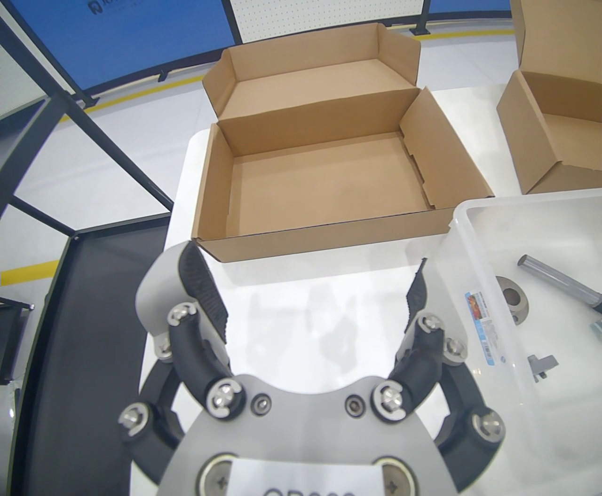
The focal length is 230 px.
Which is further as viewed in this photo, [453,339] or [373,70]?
[373,70]

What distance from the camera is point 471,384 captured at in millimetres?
75

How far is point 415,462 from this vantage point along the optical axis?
0.051 meters

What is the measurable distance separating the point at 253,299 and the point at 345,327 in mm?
113

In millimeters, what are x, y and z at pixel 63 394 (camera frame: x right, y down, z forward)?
(-441, 275, 387)

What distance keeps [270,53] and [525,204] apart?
1.609 feet

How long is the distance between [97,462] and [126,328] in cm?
22.3

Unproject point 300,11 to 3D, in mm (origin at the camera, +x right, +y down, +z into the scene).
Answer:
(33, -1538, 1351)

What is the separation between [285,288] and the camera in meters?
0.277

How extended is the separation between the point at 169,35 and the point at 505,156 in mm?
2041

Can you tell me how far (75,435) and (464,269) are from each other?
2.086 feet

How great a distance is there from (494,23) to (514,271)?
248.5 centimetres

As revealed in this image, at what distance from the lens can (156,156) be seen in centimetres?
117.5

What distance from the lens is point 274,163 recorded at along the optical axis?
365 mm

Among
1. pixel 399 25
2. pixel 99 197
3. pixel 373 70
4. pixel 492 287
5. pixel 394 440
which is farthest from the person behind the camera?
pixel 399 25

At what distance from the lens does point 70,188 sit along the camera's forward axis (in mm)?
1184

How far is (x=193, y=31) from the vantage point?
1.403 metres

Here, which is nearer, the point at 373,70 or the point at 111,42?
the point at 373,70

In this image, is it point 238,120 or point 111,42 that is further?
point 111,42

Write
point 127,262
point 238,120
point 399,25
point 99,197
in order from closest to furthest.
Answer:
point 238,120 < point 127,262 < point 99,197 < point 399,25

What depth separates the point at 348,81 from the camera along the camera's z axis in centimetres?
36.4

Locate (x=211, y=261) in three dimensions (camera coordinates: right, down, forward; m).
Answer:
(-0.113, 0.016, 0.304)

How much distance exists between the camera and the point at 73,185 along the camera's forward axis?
1.189 meters
